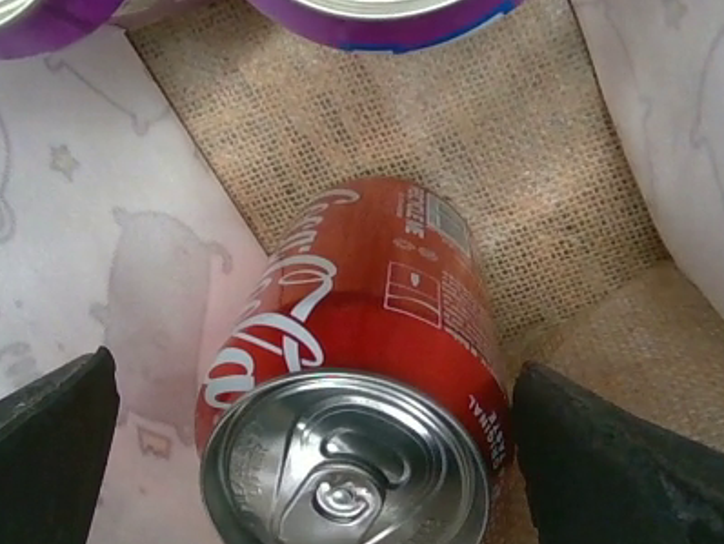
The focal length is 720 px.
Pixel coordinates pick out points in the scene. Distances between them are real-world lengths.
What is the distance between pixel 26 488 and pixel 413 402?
0.208 ft

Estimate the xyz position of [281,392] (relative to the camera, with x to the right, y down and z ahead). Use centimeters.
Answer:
(-1.5, 2.2, 12.8)

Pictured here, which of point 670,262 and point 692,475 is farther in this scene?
point 670,262

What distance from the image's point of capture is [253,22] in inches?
8.29

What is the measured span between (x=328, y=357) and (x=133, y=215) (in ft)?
0.287

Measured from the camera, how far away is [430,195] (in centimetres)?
20.9

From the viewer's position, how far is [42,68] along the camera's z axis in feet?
0.586

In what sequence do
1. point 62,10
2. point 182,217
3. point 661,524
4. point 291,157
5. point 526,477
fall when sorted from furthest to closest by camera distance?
point 291,157 → point 182,217 → point 526,477 → point 62,10 → point 661,524

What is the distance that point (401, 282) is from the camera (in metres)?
0.144

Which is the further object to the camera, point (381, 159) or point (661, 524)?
point (381, 159)

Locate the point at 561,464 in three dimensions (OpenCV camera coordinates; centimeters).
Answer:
(3.3, 3.2, 11.9)

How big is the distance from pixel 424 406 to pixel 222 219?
0.388ft

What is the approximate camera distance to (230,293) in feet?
0.692

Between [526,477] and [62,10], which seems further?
[526,477]

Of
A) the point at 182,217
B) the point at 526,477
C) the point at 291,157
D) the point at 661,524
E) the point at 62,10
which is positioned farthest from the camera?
the point at 291,157

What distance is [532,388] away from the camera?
13.6cm

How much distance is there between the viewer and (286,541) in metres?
0.137

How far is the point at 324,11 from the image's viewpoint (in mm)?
101

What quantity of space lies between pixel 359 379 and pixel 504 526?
0.048 meters

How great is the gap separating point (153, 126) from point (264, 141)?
0.035 meters

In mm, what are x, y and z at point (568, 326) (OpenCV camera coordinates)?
(62, 17, 221)

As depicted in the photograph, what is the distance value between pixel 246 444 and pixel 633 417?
0.067 m

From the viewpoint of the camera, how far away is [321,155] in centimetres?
22.4
